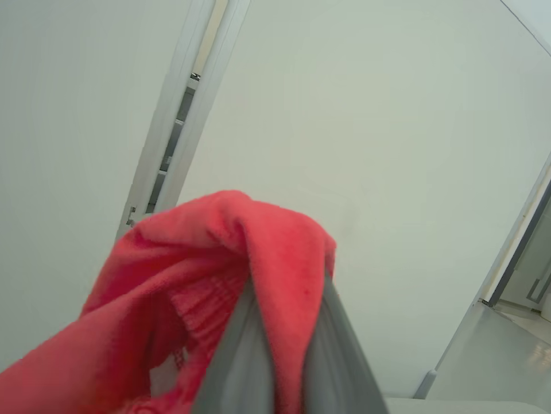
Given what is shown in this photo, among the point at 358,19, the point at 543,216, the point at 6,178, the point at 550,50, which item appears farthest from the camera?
the point at 543,216

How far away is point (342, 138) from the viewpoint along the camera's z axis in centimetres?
61.7

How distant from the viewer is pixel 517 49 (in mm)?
704

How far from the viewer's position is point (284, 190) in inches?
23.91

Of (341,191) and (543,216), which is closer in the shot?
(341,191)

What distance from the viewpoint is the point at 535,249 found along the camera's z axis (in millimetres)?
3427

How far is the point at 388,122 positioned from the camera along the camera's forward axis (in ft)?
2.104

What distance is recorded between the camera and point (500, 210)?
0.837 m

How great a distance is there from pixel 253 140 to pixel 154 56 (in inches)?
8.78

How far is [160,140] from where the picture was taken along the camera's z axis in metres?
0.514

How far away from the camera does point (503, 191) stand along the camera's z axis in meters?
0.819

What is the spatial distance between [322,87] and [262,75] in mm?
128

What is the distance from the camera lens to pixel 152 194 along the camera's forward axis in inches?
21.08

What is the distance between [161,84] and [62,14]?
0.170m

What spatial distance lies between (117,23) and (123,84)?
0.095 metres

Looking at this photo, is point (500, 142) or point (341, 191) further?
point (500, 142)

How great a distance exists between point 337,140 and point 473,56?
1.366 ft

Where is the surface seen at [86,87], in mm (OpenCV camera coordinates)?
(-312, -198, 458)

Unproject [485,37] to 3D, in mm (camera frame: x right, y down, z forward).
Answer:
(516, -416, 665)

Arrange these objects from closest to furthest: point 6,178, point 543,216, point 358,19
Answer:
point 6,178 → point 358,19 → point 543,216

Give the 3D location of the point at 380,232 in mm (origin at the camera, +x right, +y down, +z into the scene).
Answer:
(268, 64, 716)

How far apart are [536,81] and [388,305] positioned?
2.472 feet

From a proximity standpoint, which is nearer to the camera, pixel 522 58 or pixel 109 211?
pixel 109 211
